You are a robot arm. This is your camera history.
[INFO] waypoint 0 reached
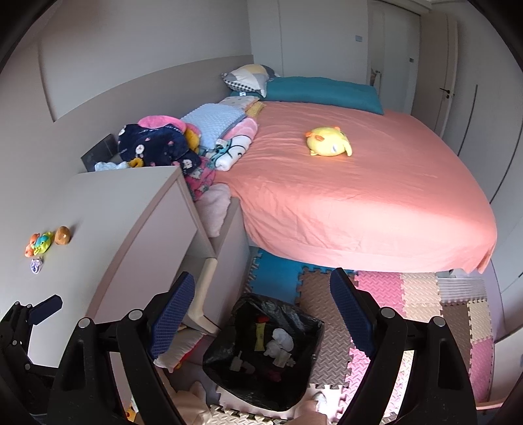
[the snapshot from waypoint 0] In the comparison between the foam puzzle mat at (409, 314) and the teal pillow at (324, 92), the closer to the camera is the foam puzzle mat.
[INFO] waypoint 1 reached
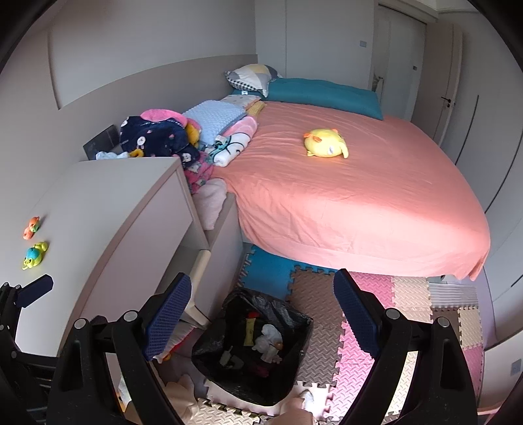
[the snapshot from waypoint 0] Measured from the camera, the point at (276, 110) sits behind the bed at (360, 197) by 67.1 centimetres.
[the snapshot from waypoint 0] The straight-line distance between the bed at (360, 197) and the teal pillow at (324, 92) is 126.3 centimetres.
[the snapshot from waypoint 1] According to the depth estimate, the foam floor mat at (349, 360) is 66.6 centimetres from the camera.
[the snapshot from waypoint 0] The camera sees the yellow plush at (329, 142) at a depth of 81.0 centimetres.
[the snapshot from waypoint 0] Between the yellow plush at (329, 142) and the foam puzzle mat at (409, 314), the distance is 94.6 centimetres.
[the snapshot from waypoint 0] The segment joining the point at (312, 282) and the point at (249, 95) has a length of 146.0 centimetres.
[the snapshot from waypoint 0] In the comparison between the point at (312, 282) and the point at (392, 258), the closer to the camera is the point at (392, 258).
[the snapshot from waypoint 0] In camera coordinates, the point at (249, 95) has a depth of 143.0 centimetres.
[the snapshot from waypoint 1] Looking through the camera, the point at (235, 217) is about 82.7 centimetres away.
